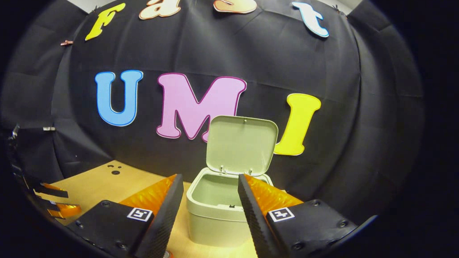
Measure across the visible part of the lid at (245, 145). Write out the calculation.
Real size ~ 18.7 cm
Edge pixels: (207, 142), (274, 149)
Size in the image = sqrt((274 - 207)**2 + (149 - 142)**2) = 67 px
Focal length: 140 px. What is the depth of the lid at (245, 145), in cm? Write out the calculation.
Distance from the camera = focal length * real size / size in the image = 140 * 18.7 / 67 = 39.1 cm
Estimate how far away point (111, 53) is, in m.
0.506
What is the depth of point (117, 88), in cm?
54.9
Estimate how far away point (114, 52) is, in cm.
51.1
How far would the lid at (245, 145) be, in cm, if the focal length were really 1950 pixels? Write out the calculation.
Distance from the camera = focal length * real size / size in the image = 1950 * 18.7 / 67 = 544.3 cm
